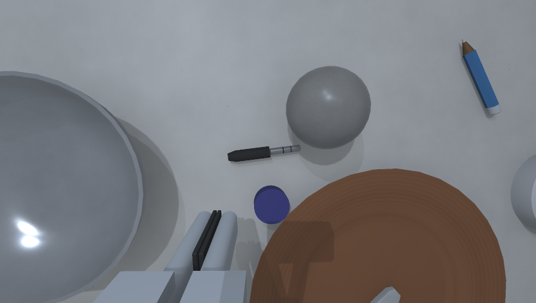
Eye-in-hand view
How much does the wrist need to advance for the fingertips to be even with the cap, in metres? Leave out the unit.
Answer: 0.05
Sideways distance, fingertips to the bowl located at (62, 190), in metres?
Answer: 0.15 to the left
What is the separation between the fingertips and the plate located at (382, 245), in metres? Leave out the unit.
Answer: 0.18
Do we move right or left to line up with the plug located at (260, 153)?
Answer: right
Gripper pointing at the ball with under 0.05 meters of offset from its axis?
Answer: no
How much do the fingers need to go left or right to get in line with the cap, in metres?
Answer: 0.04 to the right
